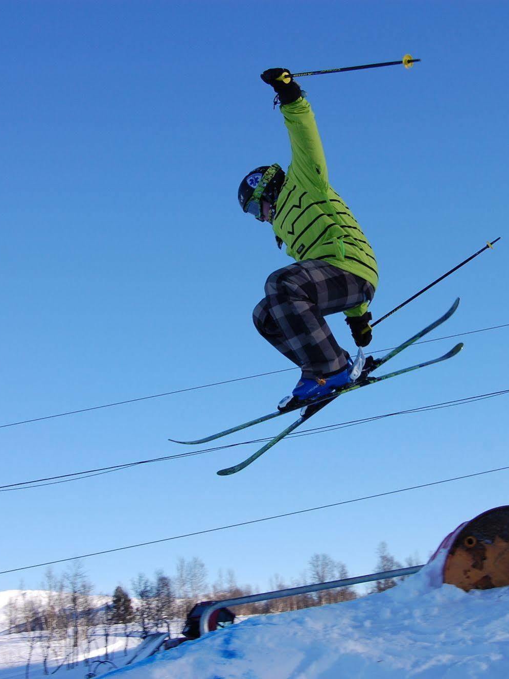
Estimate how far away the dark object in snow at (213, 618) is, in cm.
338.5
